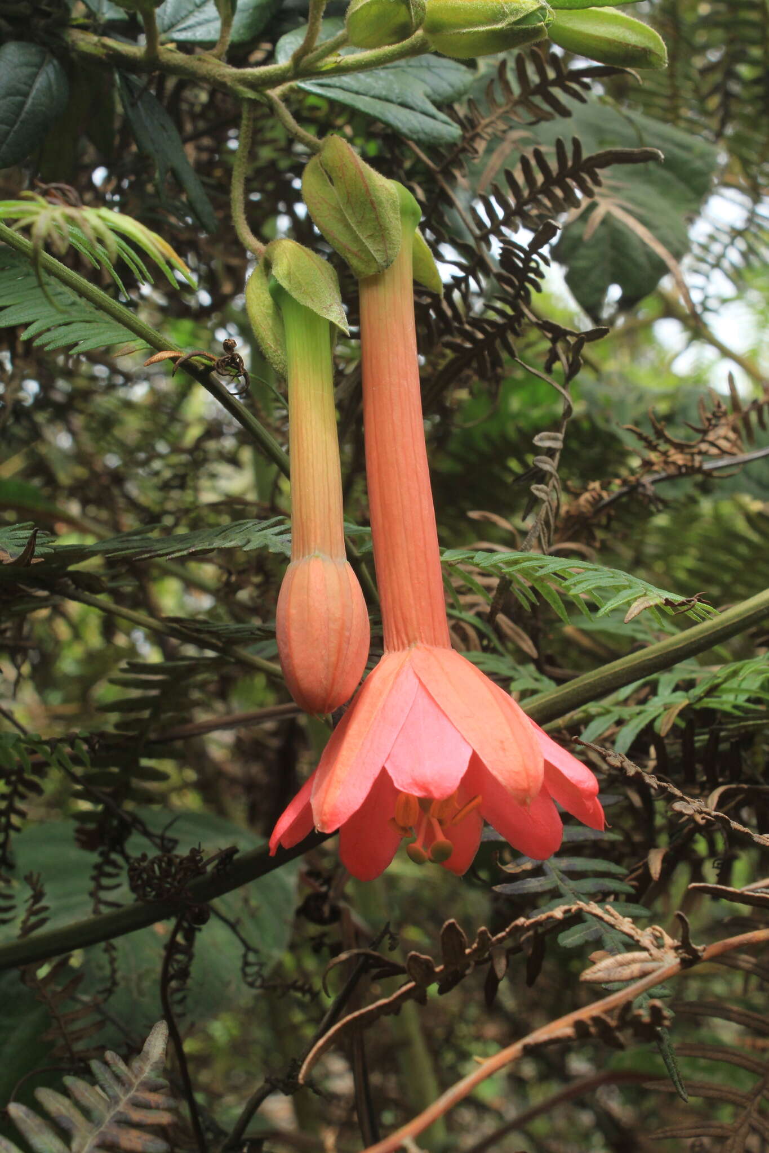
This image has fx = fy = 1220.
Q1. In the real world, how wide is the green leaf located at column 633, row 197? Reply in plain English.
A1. Just about 6.4 centimeters.

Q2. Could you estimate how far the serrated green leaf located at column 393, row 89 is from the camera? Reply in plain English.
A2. 28.0 centimeters, roughly.

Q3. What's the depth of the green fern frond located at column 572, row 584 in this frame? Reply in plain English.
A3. Approximately 22.1 centimeters.

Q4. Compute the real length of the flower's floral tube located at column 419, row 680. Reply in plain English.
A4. About 13.1 centimeters.

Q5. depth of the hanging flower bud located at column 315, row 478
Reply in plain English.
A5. Estimated at 22.8 centimeters.

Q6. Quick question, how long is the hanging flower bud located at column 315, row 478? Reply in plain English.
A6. About 8.9 centimeters.

